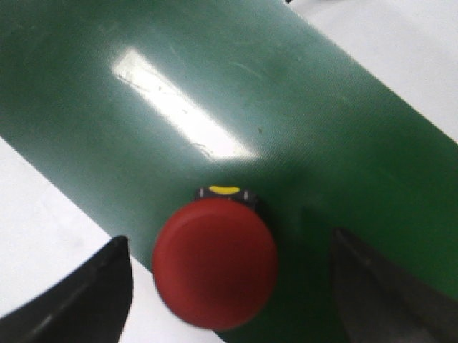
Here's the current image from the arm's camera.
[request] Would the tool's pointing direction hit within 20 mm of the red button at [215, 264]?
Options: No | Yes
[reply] Yes
